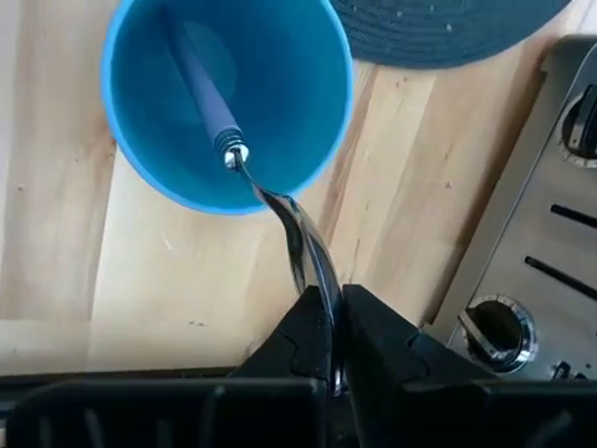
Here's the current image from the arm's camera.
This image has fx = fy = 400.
Looking through the camera, the blue-handled spoon near <212, 106> is about 131 millimetres away.
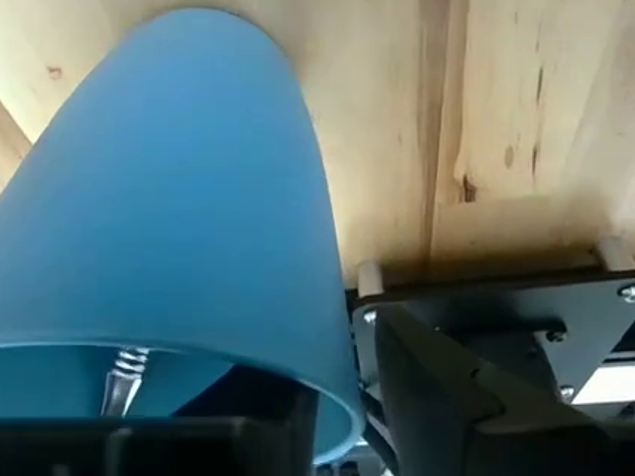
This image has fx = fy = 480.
Looking through the camera, the point at <222, 49> is about 113 millimetres away.
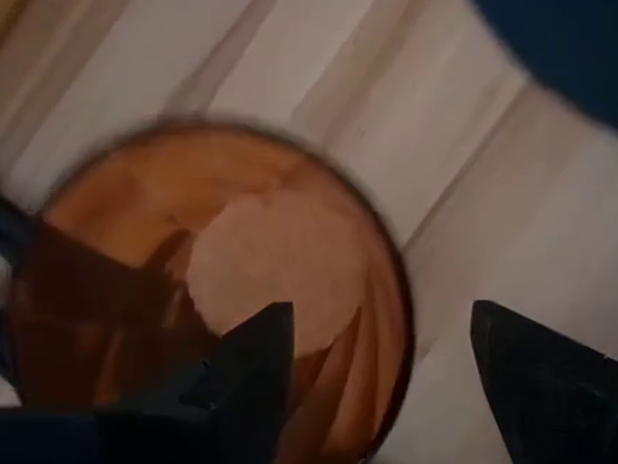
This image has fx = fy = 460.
Looking through the camera, the point at <593, 390> is about 60 millimetres away.
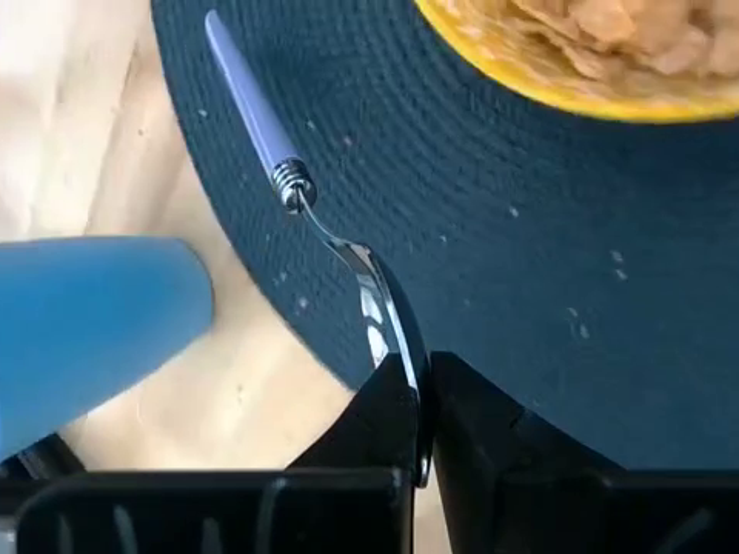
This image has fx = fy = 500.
Looking through the camera, the pale handle near <244, 85> is about 141 millimetres away.
